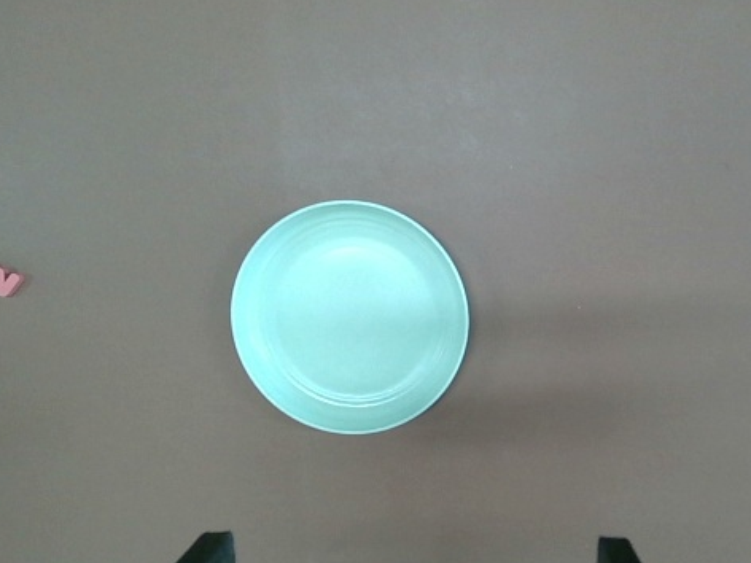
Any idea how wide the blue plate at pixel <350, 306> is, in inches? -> My estimate is 7.8 in.
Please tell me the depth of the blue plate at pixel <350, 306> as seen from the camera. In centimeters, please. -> The camera is 53.3 cm from the blue plate at pixel <350, 306>.
